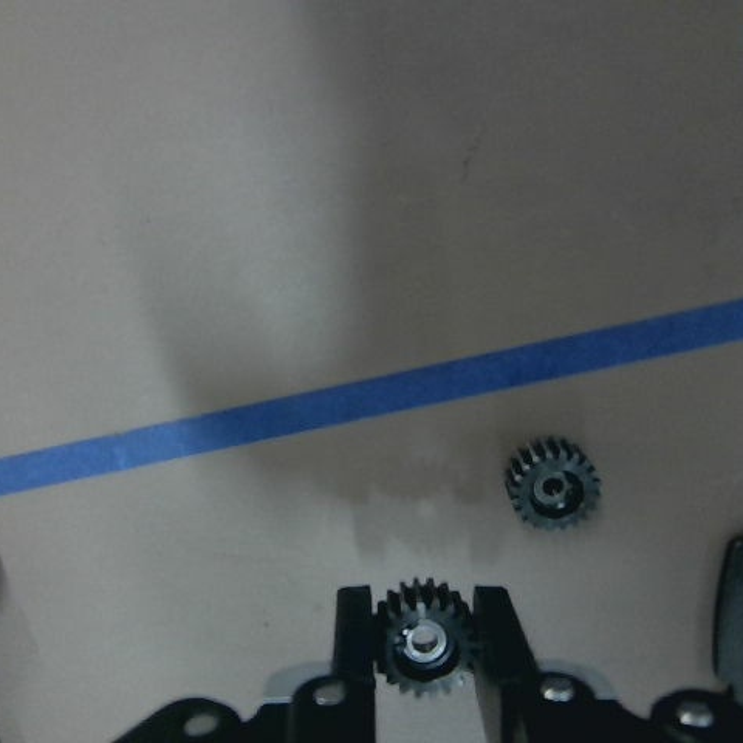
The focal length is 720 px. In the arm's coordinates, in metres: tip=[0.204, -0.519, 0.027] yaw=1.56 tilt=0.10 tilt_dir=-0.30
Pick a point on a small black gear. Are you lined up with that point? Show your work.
Small black gear: pixel (553, 483)
Spot straight below the gripper: (422, 631)
Offset right in the image ≈ 0.034 m
Offset up in the image ≈ 0.025 m
Image right, in the arm's axes = (cos(yaw), sin(yaw)) = (cos(1.56), sin(1.56)) = (0.011, 1.000)
Image up, in the arm's axes = (-sin(yaw), cos(yaw)) = (-1.000, 0.011)
Move = offset right × image right + offset up × image up = 0.034 × (0.011, 1.000) + 0.025 × (-1.000, 0.011) = (-0.025, 0.034) m
Goal = tip + move = (0.204, -0.519) + (-0.025, 0.034) = (0.179, -0.485) m
Distance to move = √((-0.025)² + 0.034²) = 0.042 m
Lined up (within 0.02 m)? 0.042 ≥ 0.02, so no
